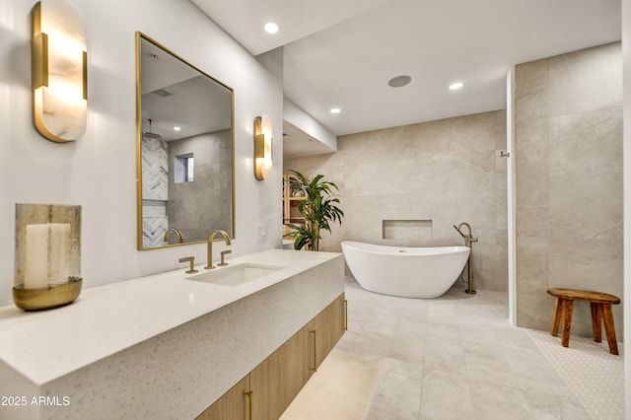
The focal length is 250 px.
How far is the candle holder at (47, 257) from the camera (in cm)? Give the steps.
Edge pixels: (48, 203), (44, 309)
Real size ≈ 33.7 cm
Apparent size = √((48 − 44)² + (309 − 203)²) = 106 px
Depth = focal length × real size ÷ apparent size = 250 × 33.7 ÷ 106 = 79.5 cm
